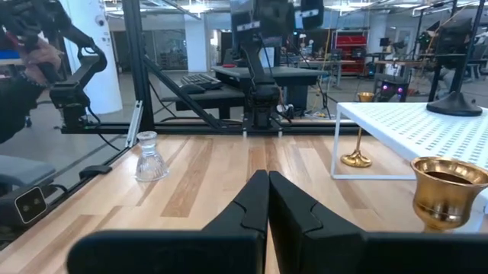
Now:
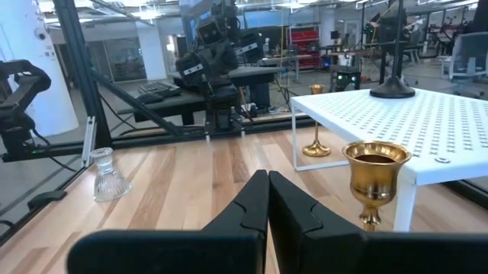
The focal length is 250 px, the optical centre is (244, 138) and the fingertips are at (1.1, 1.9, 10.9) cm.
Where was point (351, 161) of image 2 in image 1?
[420, 176]
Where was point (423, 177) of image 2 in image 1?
out of view
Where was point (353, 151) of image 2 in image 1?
[422, 166]
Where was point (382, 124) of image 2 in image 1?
[442, 141]
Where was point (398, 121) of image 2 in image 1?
[461, 140]
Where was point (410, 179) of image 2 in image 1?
[478, 205]
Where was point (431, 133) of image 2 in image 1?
out of view
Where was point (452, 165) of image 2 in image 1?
out of view
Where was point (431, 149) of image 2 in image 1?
out of view
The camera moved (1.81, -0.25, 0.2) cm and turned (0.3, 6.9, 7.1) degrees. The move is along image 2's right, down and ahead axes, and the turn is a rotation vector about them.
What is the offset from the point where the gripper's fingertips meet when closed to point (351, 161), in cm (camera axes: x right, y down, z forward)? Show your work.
In image 1: (420, 176)
Lens distortion: small
Corrected for the turn = (420, 176) rotated by (-0.3, -6.9, -7.1) degrees = (382, 156)
Parallax in x = 382 − 351 = 31 px
Pixels from centre = 382 − 244 = 138 px
Depth = (focal length × move right − pixels from centre × move ahead) ÷ parallax = (250 × 1.81 − 138 × 0.2) ÷ 31 = (452.5 − 27.6) ÷ 31 = 424.9 ÷ 31 = 13.7 cm
Right of the camera = (x − centre x) × depth ÷ focal length = (351 − 244) × 13.7 ÷ 250 = 5.9 cm
Down from the camera = (y − centre y) × depth ÷ focal length = (161 − 138) × 13.7 ÷ 250 = 1.3 cm
Offset = (right, down, depth) − fingertips = (5.9, 1.3, 13.7) − (1.1, 1.9, 10.9) = (4.8, -0.6, 2.8) cm
Between the fingers? no
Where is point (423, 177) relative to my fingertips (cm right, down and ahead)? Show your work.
In image 1: out of view, so can't triangulate
Estimated depth ≈ 18.6 cm
Right of the camera ≈ 13.5 cm
Down from the camera ≈ 2.9 cm
Offset = (right, down, depth) − fingertips = (13.5, 2.9, 18.6) − (1.1, 1.9, 10.9) = (12.4, 1.0, 7.7) cm
Between the fingers? no
